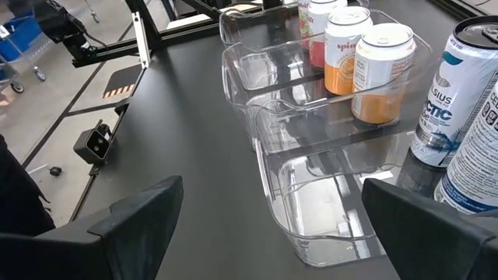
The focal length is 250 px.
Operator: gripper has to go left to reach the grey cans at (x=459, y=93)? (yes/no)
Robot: no
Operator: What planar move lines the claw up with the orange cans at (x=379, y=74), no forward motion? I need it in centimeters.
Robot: right by 14.5 cm and up by 2.5 cm
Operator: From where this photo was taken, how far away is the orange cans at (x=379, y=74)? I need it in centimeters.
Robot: 30.2 cm
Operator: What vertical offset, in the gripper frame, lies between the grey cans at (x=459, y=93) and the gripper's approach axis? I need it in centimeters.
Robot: up by 1.6 cm
